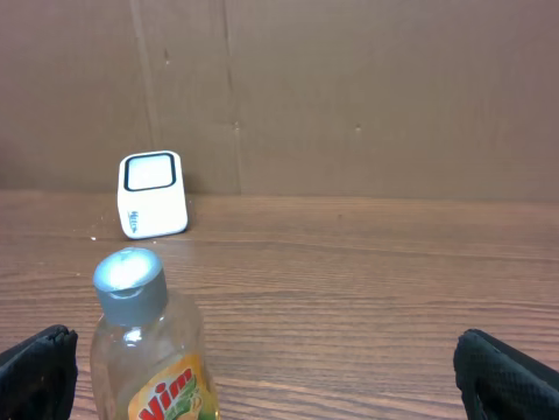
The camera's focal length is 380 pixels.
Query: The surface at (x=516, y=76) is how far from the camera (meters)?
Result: 0.512 m
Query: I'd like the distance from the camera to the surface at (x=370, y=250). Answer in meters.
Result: 0.477 m
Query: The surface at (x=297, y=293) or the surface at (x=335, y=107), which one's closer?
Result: The surface at (x=297, y=293)
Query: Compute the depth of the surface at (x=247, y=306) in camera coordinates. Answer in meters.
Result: 0.389 m
